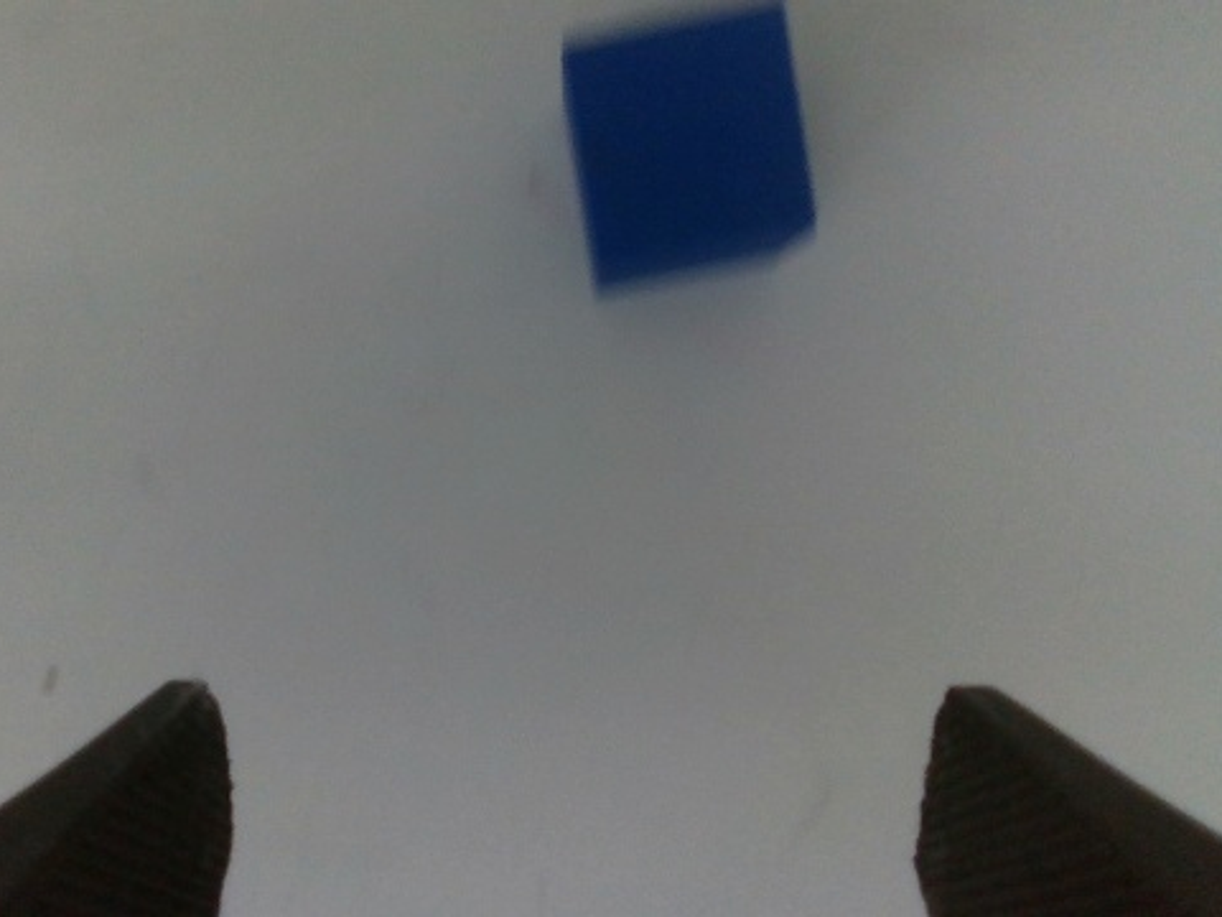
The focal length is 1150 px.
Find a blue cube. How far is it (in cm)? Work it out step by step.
Pixel: (681, 90)
Endpoints: (578, 165), (799, 129)
Span in the image = √((799 − 578)² + (165 − 129)²) = 224 px
Real span ≈ 5.0 cm
Distance from the camera = focal length × real span ÷ span in the image = 1150 × 5.0 ÷ 224 = 25.7 cm
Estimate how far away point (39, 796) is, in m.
0.09
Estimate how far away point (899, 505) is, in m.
0.31
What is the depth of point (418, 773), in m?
0.32
